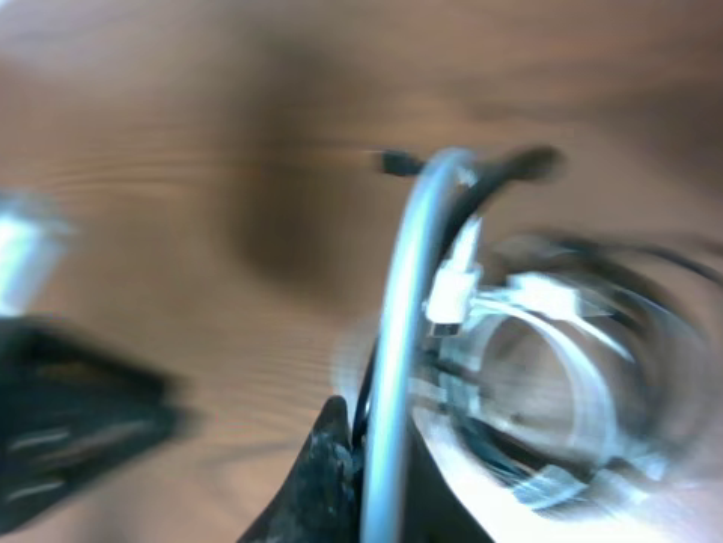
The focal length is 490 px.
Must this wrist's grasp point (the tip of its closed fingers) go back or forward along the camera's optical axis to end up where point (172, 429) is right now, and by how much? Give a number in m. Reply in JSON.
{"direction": "forward", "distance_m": 0.122}

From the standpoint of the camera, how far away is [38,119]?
0.518 m

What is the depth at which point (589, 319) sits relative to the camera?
0.752 feet

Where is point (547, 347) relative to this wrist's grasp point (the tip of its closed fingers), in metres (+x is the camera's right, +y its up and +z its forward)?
(0.092, -0.003, 0.143)

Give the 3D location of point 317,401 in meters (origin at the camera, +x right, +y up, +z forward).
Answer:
(-0.028, -0.082, 0.306)

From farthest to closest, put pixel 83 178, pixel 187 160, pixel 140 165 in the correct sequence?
pixel 83 178 > pixel 140 165 > pixel 187 160

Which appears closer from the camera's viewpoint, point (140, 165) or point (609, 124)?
point (609, 124)

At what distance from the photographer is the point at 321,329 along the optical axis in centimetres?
30.7

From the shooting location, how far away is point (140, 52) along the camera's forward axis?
0.428m

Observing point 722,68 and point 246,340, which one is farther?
point 246,340

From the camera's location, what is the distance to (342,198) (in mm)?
306

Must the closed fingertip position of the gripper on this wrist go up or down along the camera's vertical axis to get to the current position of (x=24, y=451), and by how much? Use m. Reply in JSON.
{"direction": "down", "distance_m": 0.033}

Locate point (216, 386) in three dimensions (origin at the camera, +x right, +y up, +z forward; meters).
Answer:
(-0.106, -0.084, 0.353)

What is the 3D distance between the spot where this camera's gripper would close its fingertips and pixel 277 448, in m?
0.245

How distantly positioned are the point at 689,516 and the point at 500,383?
0.300ft

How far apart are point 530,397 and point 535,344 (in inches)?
1.02

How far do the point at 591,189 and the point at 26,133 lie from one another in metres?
0.577

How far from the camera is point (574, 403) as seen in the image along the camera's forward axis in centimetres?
23.1

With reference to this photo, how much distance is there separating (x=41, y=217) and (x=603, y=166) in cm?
52.3

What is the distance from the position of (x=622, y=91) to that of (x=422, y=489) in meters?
0.230

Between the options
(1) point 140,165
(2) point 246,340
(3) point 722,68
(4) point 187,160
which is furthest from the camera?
(1) point 140,165

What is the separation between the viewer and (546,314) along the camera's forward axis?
0.240 metres

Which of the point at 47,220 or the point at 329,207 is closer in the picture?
the point at 329,207

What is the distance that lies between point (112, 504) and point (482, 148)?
0.408 meters

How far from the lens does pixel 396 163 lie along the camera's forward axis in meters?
0.287

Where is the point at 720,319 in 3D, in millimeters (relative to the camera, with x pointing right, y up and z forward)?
(149, -20, 204)

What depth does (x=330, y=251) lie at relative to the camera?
12.12 inches
